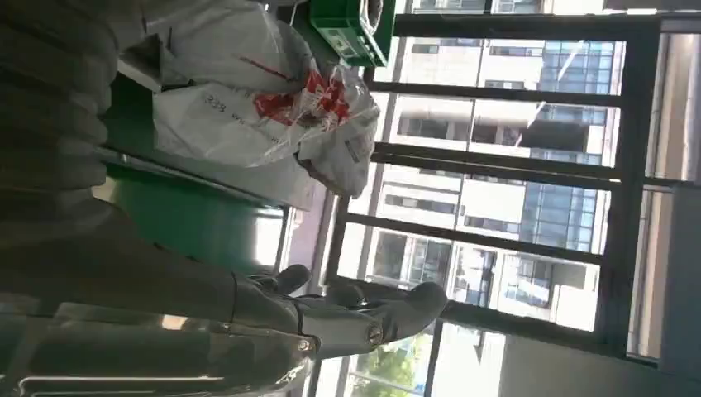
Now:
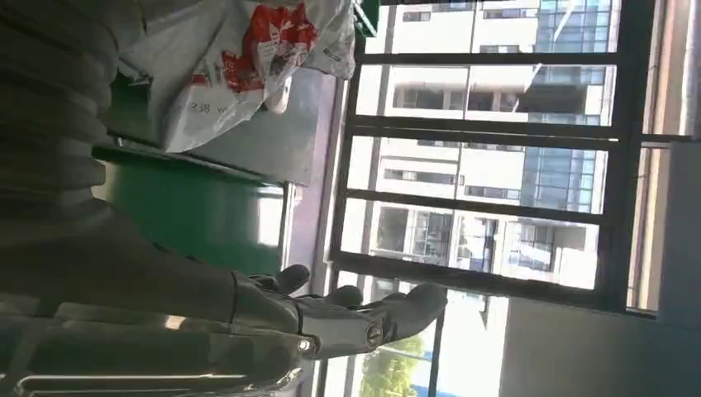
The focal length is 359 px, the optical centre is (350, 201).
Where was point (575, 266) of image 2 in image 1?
[573, 305]
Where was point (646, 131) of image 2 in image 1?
[648, 174]
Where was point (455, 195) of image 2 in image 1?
[454, 225]
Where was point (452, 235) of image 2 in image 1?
[450, 265]
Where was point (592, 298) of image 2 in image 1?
[590, 341]
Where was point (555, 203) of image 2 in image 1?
[555, 240]
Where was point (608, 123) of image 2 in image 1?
[610, 164]
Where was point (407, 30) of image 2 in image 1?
[415, 60]
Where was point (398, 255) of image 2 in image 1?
[395, 283]
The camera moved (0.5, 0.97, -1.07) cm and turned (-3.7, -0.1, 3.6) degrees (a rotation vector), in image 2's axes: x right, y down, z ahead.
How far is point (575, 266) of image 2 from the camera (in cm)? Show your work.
Same point in image 1: (573, 305)
Lens distortion: small
Without the rotation = (573, 305) rotated by (3.7, 0.1, -3.6) degrees = (576, 266)
Shift in x = 576 - 575 = 1 px, too small to triangulate
Estimated depth: about 280.1 cm
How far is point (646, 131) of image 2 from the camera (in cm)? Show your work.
Same point in image 1: (648, 174)
Lens distortion: small
Without the rotation = (648, 174) rotated by (3.7, 0.1, -3.6) degrees = (649, 132)
Shift in x = 649 - 646 = 3 px, too small to triangulate
Estimated depth: about 268.8 cm
